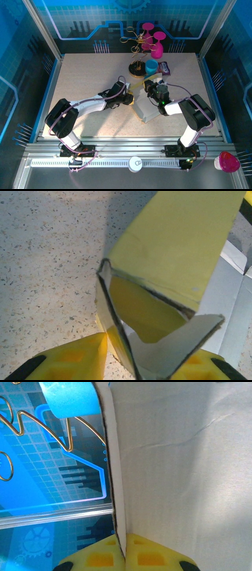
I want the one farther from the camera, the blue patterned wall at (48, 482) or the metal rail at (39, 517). The metal rail, by depth.
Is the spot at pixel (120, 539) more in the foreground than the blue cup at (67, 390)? Yes
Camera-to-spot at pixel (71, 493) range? 0.739 m or so.
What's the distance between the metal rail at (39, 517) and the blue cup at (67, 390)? I get 0.846 m.
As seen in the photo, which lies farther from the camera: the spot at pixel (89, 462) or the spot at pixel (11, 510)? The spot at pixel (11, 510) is further away.
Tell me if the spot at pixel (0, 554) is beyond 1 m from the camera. No
